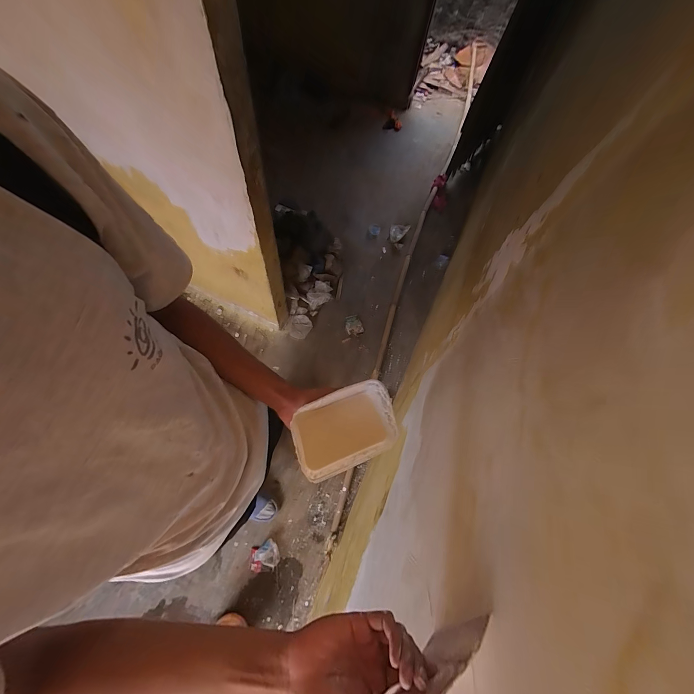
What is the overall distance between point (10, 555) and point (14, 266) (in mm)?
182

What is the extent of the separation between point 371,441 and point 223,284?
1018 mm

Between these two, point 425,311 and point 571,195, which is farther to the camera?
point 425,311

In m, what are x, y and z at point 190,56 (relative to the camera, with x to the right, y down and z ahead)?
(-0.308, -0.569, 0.578)

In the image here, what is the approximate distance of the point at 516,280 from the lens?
590 mm

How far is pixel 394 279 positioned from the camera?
1765 mm

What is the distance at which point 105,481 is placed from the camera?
24.9 centimetres

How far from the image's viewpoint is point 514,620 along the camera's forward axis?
25.7 centimetres

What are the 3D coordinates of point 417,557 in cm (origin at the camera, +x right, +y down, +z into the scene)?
(11.5, 34.5, 48.4)

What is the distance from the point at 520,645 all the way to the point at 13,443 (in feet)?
1.29

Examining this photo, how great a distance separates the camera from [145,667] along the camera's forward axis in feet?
0.94

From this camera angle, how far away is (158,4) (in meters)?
0.53

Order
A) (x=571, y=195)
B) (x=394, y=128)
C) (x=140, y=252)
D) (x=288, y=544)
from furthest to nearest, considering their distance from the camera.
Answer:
(x=394, y=128)
(x=288, y=544)
(x=571, y=195)
(x=140, y=252)

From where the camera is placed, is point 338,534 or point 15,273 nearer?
point 15,273

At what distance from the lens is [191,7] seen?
0.51 m

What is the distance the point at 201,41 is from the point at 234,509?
2.702 ft

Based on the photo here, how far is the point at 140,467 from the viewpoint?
0.29 meters

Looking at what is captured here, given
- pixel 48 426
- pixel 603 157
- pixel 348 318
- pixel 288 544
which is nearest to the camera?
pixel 48 426

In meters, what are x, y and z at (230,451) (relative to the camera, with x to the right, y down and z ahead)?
(-0.163, 0.146, 0.413)

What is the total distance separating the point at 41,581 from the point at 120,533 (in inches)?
2.75

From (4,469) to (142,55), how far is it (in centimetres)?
87.0

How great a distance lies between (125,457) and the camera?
0.27m
